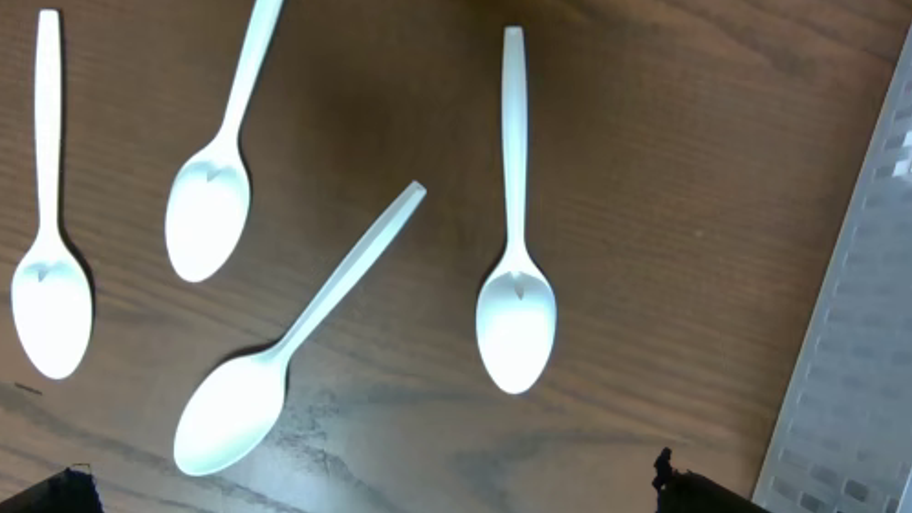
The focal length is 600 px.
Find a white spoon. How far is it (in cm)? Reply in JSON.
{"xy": [517, 299], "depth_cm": 27.9}
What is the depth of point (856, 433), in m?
0.24
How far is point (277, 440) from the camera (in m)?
0.28
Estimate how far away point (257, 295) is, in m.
0.28
